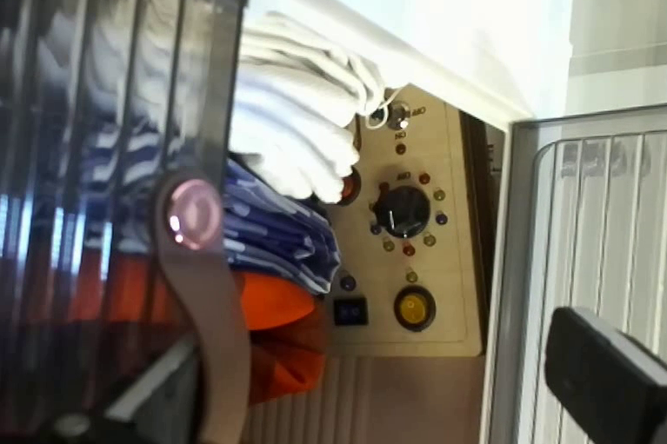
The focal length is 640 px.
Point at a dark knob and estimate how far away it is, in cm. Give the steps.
Position in the image: (401, 209)
Edges: (377, 220), (429, 204)
Span in the image = √((429 − 377)² + (220 − 204)²) = 54 px
Real span ≈ 2.8 cm
Distance from the camera = focal length × real span / span in the image = 640 × 2.8 / 54 = 33.2 cm
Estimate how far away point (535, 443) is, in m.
0.288
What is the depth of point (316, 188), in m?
0.279
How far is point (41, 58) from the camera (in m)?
0.130
